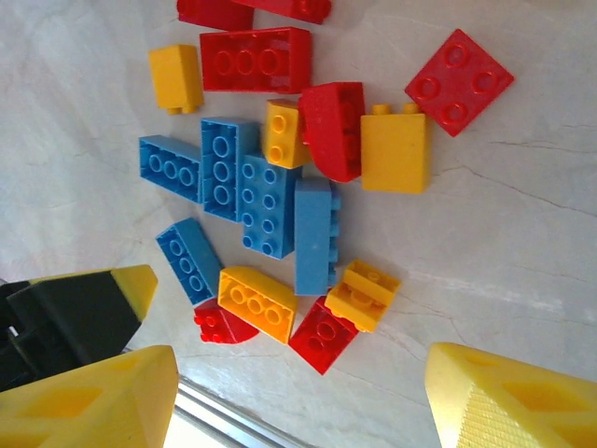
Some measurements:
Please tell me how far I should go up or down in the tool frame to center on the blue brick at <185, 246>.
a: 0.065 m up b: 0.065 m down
b
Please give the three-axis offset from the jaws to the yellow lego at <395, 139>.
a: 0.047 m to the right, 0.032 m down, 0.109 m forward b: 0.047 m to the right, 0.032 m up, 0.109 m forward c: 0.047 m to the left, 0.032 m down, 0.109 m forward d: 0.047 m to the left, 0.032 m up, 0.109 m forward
b
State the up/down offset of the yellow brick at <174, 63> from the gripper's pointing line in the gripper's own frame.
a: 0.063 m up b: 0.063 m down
a
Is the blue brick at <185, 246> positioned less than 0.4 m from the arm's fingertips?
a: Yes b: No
a
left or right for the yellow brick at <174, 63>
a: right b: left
b
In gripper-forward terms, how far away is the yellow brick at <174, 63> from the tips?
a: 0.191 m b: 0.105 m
a
